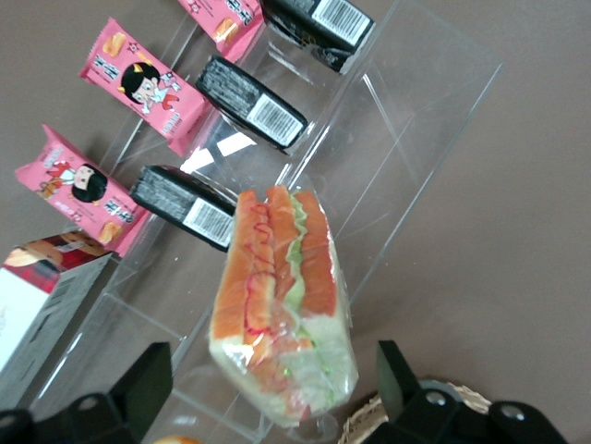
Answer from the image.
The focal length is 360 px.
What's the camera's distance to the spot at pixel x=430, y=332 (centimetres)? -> 38.2 cm
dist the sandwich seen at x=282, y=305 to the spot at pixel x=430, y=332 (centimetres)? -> 30.5 cm
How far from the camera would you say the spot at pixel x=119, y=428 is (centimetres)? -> 8.0 cm
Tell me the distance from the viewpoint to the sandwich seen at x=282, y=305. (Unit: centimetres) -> 13.0 cm
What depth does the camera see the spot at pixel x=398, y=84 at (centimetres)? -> 36.0 cm
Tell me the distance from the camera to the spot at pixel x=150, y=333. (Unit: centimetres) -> 37.6 cm
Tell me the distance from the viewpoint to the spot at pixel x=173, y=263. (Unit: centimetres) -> 37.1 cm
